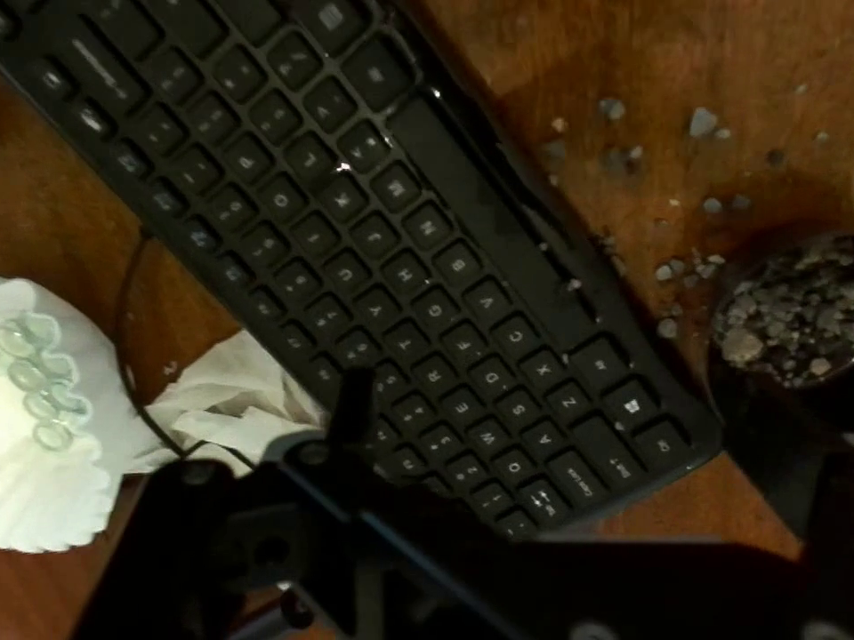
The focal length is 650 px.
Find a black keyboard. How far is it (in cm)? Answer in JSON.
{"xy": [277, 123], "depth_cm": 23.9}
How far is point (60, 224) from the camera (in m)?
0.296
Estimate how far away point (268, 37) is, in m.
0.228
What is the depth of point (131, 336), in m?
0.320
